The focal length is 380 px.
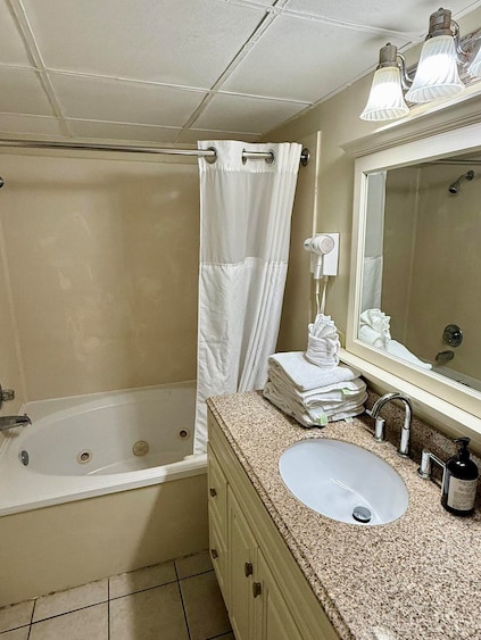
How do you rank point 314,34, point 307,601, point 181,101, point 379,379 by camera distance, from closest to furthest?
point 307,601, point 314,34, point 379,379, point 181,101

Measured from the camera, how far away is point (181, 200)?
2390 millimetres

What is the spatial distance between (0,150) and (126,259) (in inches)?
33.0

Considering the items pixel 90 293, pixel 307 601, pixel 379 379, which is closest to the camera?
pixel 307 601

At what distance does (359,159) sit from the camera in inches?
53.9

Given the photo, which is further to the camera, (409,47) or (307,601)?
(409,47)

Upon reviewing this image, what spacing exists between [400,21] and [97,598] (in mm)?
2320

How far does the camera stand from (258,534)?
1.04 m

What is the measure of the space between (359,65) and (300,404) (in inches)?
44.8

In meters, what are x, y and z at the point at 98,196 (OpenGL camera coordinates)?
(-0.84, 0.73, -2.24)

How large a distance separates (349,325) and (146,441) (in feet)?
5.38

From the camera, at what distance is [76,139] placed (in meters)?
2.14

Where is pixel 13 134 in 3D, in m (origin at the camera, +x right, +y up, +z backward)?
(-1.21, 0.99, -2.04)

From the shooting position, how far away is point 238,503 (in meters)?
1.21

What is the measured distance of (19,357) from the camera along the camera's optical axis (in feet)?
7.39

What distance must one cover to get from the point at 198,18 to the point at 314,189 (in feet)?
2.85

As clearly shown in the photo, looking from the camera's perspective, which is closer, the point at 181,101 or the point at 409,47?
the point at 409,47

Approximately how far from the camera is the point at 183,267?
97.6 inches

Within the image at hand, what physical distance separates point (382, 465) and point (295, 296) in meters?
1.00

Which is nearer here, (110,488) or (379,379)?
(379,379)

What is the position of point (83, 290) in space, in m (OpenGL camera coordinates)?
(-0.96, 0.18, -2.32)

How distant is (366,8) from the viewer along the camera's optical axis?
0.92 meters

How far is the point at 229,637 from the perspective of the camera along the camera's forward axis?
1.46 metres
